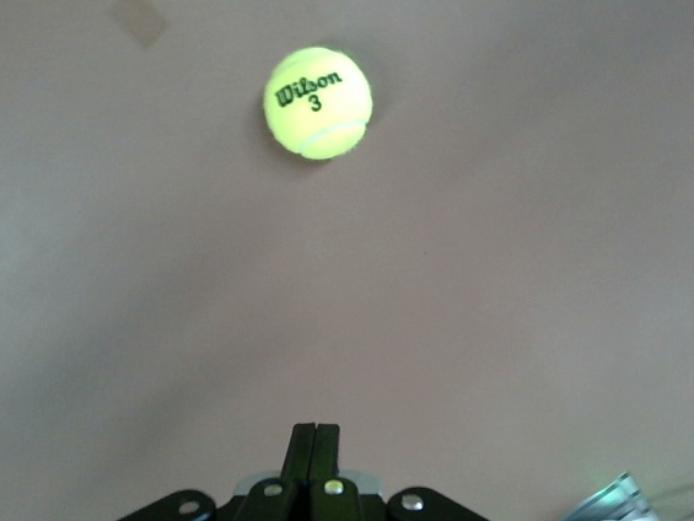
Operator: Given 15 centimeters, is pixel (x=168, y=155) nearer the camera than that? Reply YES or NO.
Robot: NO
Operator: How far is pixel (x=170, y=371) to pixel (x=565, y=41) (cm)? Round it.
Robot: Around 40 centimeters
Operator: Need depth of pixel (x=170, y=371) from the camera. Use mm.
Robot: Around 386 millimeters
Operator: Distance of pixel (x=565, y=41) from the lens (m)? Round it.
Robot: Around 0.36 meters
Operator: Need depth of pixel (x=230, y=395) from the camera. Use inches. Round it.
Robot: Around 16 inches
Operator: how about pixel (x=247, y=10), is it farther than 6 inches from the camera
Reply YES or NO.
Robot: YES
